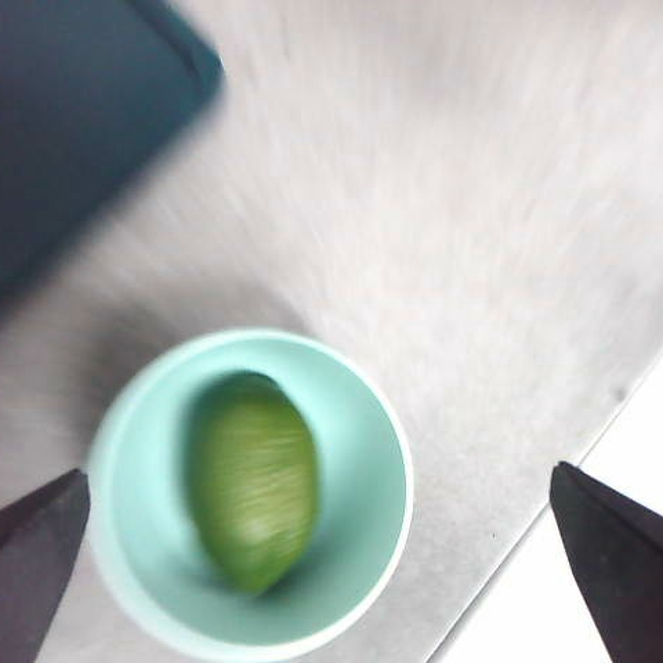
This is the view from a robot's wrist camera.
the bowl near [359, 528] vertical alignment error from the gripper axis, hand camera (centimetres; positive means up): -9.5
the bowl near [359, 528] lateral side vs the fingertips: right
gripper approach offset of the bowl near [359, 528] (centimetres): 10.9
